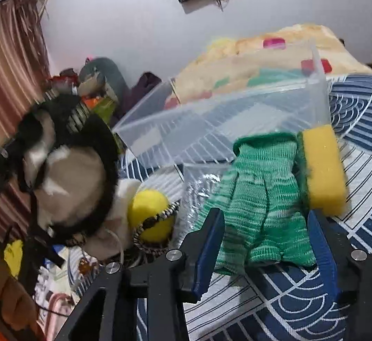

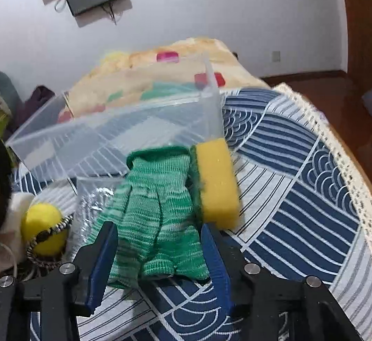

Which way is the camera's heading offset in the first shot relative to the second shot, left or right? Left.
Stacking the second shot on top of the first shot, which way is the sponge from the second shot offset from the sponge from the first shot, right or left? Left.
